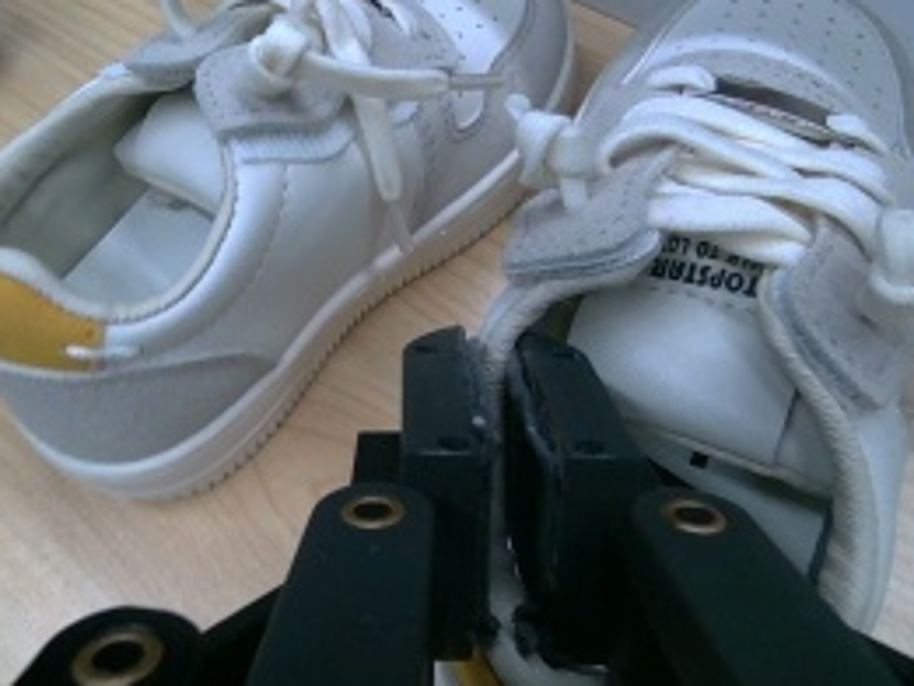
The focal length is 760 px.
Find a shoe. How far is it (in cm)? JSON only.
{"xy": [155, 260], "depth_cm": 16.5}
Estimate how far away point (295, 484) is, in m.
0.17
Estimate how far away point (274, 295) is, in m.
0.14
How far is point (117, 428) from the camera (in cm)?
14.0
